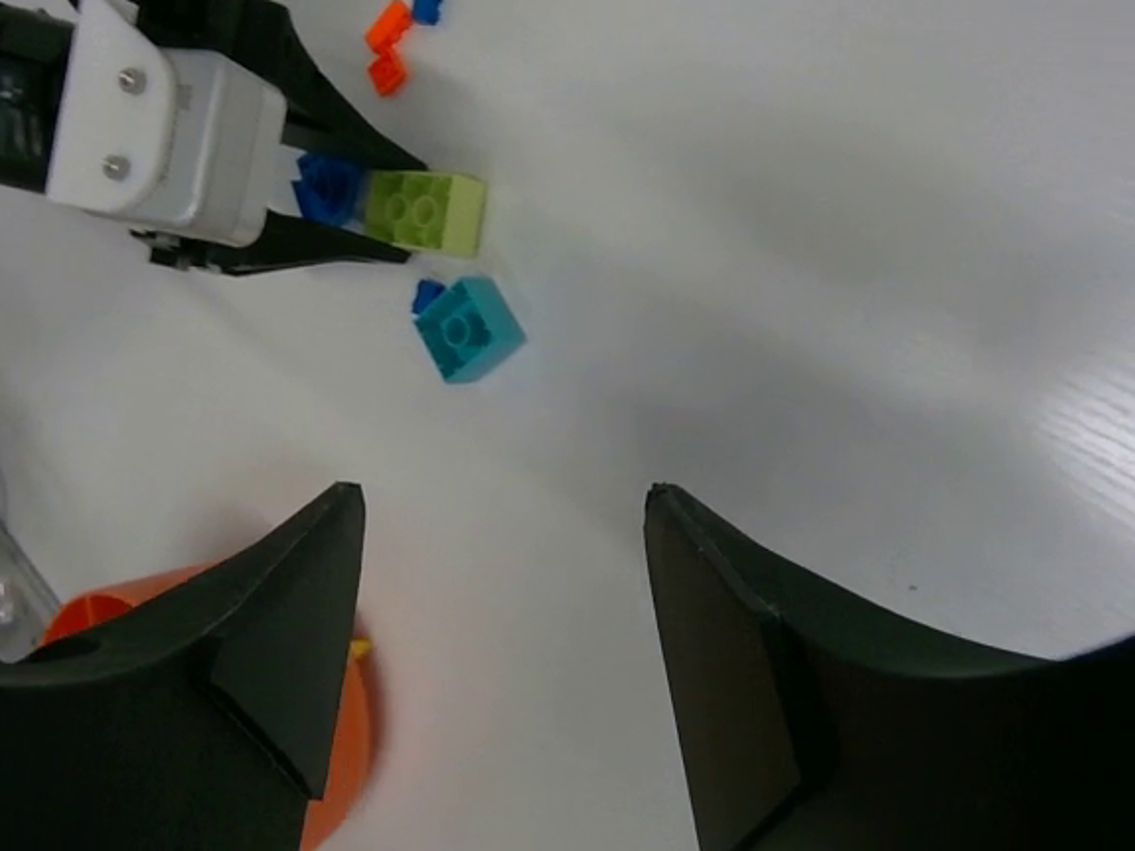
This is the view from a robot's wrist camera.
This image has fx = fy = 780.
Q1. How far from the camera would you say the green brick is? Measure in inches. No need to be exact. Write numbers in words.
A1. thirteen inches

